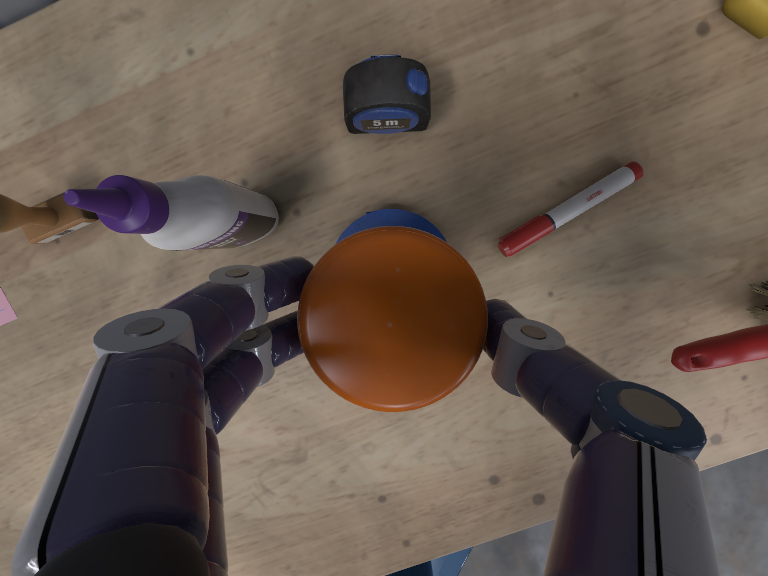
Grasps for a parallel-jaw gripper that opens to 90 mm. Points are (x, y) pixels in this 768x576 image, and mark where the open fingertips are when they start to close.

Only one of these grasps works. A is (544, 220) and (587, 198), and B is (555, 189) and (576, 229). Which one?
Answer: B

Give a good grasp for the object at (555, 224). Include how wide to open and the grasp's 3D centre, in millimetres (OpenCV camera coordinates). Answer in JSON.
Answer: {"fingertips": [[553, 193], [573, 228]], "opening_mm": 38, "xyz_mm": [166, -71, 303]}

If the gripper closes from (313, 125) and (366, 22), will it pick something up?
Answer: No

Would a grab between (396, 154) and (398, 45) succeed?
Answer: Yes

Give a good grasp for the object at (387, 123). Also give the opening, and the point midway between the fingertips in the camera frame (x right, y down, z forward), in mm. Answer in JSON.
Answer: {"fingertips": [[332, 95], [442, 106]], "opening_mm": 88, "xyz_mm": [3, -149, 261]}

